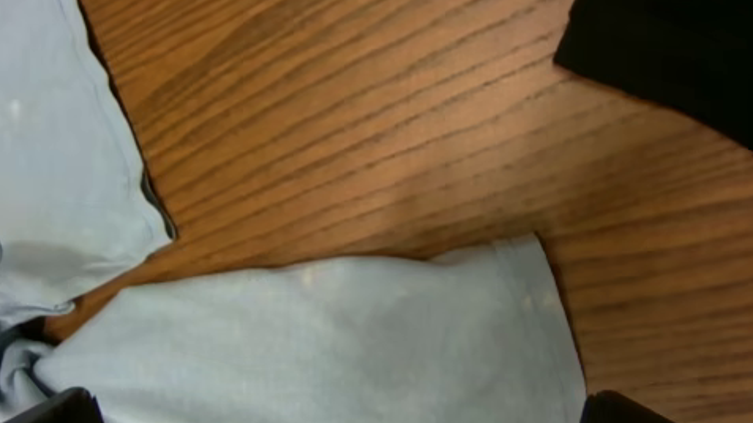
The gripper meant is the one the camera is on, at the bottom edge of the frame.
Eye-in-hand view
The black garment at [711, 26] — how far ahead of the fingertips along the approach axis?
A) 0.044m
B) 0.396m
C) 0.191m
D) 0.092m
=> D
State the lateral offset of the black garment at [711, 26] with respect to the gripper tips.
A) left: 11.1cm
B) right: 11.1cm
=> B
